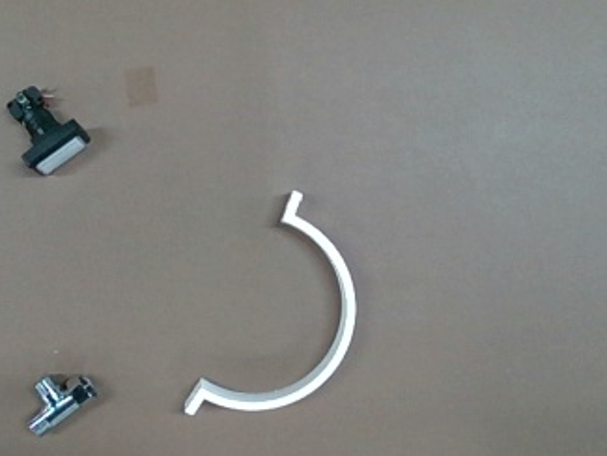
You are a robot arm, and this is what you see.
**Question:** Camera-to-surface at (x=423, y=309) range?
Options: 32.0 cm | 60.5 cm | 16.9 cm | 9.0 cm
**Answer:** 60.5 cm

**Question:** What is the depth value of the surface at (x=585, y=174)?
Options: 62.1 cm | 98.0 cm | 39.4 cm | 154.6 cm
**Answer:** 62.1 cm

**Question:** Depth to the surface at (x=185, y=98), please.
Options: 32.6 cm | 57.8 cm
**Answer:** 57.8 cm

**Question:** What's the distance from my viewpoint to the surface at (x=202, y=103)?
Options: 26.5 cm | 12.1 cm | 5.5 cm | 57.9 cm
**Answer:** 57.9 cm

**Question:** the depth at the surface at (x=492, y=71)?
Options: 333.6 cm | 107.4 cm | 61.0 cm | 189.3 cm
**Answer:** 61.0 cm

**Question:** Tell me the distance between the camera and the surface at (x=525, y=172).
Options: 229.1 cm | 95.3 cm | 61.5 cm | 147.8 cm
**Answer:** 61.5 cm

